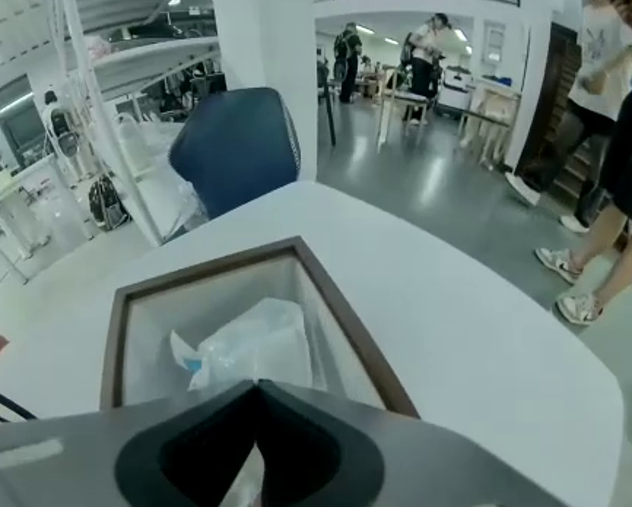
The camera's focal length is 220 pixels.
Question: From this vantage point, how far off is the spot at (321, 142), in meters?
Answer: It's roughly 1.900 m from the lens.

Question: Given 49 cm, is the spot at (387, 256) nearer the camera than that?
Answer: Yes.

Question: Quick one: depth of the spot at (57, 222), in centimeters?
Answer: Around 147.5 cm.

